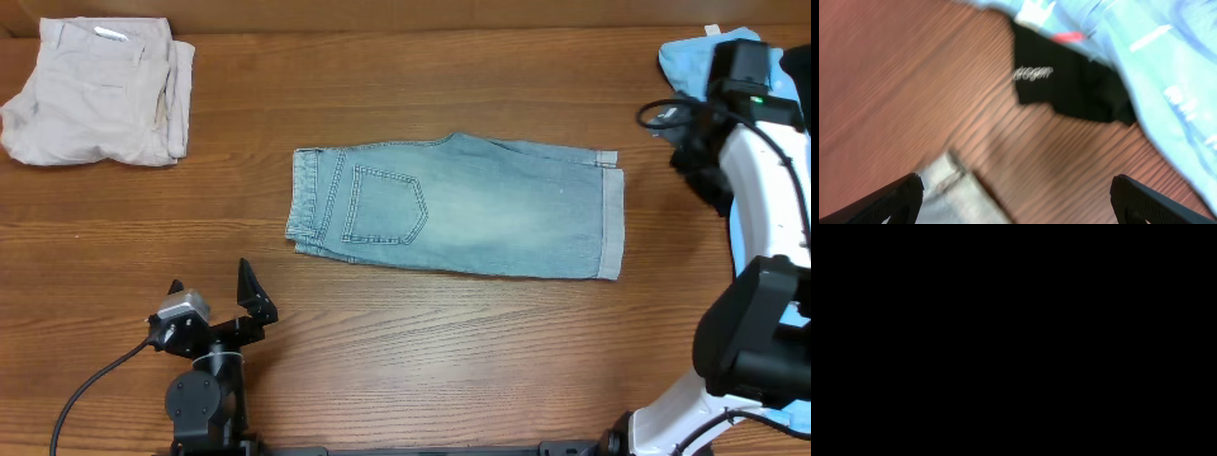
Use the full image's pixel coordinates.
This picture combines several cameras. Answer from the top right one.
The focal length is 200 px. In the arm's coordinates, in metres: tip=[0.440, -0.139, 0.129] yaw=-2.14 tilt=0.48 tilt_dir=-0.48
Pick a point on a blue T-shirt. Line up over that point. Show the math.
Blue T-shirt: pixel (1167, 75)
Spot straight below the gripper: (1022, 148)
Error right in the picture ≈ 0.145 m
Error up in the picture ≈ 0.077 m
Picture right, in the arm's axes = (cos(yaw), sin(yaw)) = (cos(-2.14), sin(-2.14)) = (-0.539, -0.842)
Picture up, in the arm's axes = (-sin(yaw), cos(yaw)) = (0.842, -0.539)
Move = error right · picture right + error up · picture up = 0.145 · (-0.539, -0.842) + 0.077 · (0.842, -0.539) = (-0.013, -0.164) m
New position = tip + move = (0.440, -0.139) + (-0.013, -0.164) = (0.427, -0.303) m
Length of the move = √((-0.013)² + (-0.164)²) = 0.165 m
Already lined up (within 0.02 m)? 0.165 ≥ 0.02, so no
